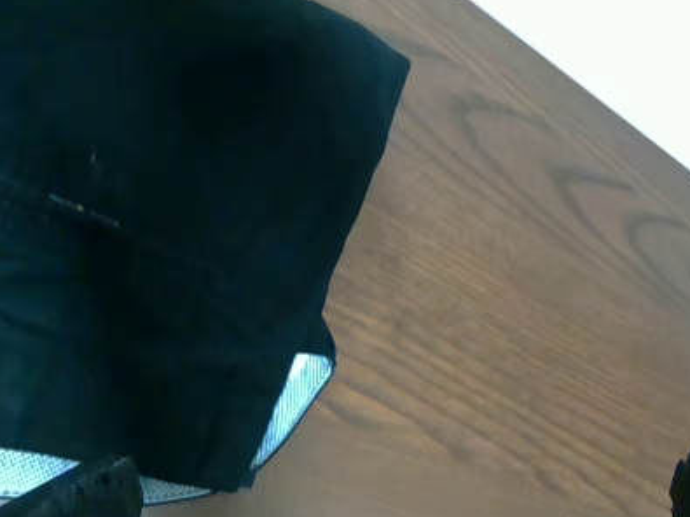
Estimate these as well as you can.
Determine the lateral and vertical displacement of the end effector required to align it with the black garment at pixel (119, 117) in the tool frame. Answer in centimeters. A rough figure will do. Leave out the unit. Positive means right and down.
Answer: [-12, -3]
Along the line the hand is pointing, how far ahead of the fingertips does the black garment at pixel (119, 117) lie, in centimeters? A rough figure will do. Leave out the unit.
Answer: 17
